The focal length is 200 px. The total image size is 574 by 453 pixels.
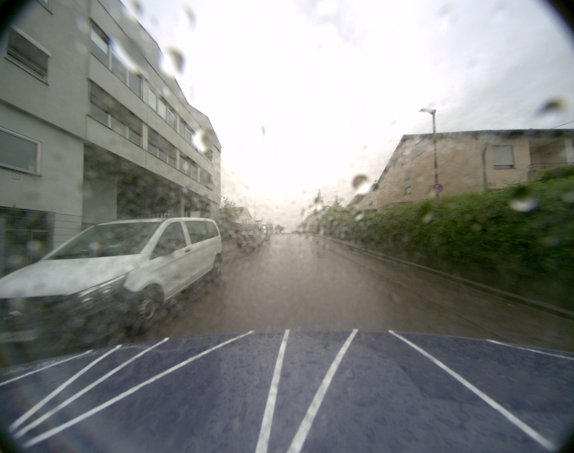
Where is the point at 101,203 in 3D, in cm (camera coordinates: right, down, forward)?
(-1348, -185, 1460)

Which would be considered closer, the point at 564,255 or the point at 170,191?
the point at 564,255

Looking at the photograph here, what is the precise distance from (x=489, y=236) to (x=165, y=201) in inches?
1198

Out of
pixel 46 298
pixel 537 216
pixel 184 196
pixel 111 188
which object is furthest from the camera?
pixel 184 196

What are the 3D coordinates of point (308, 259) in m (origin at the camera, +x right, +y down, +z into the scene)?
(1.00, 1.50, 9.92)

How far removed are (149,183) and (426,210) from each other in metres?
20.8

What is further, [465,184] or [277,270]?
[465,184]

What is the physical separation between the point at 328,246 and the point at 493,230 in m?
10.3

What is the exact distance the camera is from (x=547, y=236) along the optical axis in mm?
4617

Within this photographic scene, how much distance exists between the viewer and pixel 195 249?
5.09 m

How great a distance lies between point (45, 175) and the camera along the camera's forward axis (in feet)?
28.9

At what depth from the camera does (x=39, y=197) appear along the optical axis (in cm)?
856

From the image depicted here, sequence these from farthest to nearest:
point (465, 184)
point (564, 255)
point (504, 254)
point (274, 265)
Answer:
point (465, 184)
point (274, 265)
point (504, 254)
point (564, 255)

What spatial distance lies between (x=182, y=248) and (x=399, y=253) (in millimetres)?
9615

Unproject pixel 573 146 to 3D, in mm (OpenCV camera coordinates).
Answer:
(16818, -4856, 11904)

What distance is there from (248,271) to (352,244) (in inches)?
413

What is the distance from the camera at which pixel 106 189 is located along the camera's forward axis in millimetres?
14909

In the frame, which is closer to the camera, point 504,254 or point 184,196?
point 504,254

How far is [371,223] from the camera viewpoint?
1421cm

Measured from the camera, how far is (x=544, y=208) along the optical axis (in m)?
4.63

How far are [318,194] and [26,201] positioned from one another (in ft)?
158

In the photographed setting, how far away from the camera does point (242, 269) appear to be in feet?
27.0

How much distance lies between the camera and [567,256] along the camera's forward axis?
436cm
